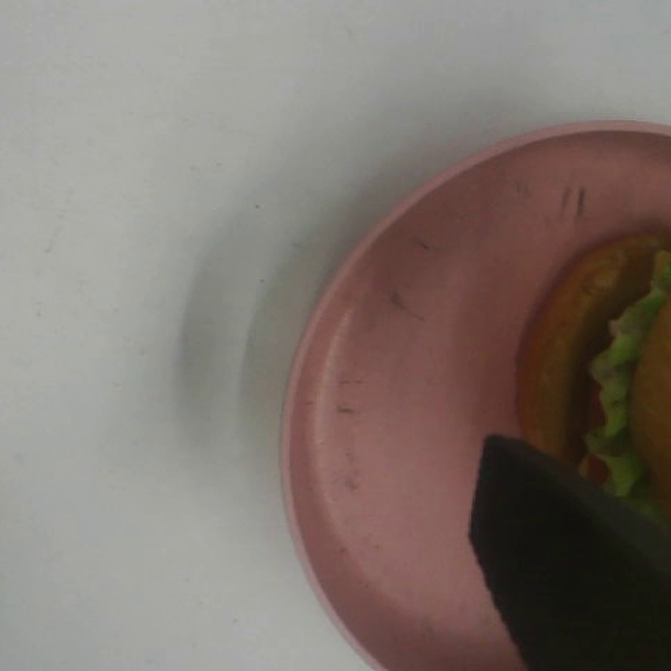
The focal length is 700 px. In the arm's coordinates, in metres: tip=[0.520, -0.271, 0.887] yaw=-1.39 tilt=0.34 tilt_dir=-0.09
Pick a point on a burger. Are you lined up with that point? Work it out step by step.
Burger: pixel (614, 375)
Going straight down, the gripper lands at: (194, 390)
Error right in the picture ≈ 0.124 m
Error up in the picture ≈ 0.008 m
Picture right, in the arm's axes = (cos(yaw), sin(yaw)) = (cos(-1.39), sin(-1.39)) = (0.180, -0.984)
Picture up, in the arm's axes = (-sin(yaw), cos(yaw)) = (0.984, 0.180)
Move = error right * picture right + error up * picture up = 0.124 * (0.180, -0.984) + 0.008 * (0.984, 0.180) = (0.030, -0.121) m
Goal = tip + move = (0.520, -0.271) + (0.030, -0.121) = (0.550, -0.392) m
Distance to move = sqrt(0.030^2 + (-0.121)^2) = 0.125 m
Lined up (within 0.02 m)? 0.125 >= 0.02, so no
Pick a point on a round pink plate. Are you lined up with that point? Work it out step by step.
Round pink plate: pixel (401, 421)
Going straight down, the gripper lands at: (194, 390)
Error right in the picture ≈ 0.069 m
Error up in the picture ≈ -0.011 m
Picture right, in the arm's axes = (cos(yaw), sin(yaw)) = (cos(-1.39), sin(-1.39)) = (0.180, -0.984)
Picture up, in the arm's axes = (-sin(yaw), cos(yaw)) = (0.984, 0.180)
Move = error right * picture right + error up * picture up = 0.069 * (0.180, -0.984) + (-0.011) * (0.984, 0.180) = (0.002, -0.070) m
Goal = tip + move = (0.520, -0.271) + (0.002, -0.070) = (0.522, -0.341) m
Distance to move = sqrt(0.002^2 + (-0.070)^2) = 0.070 m
Lined up (within 0.02 m)? 0.070 >= 0.02, so no
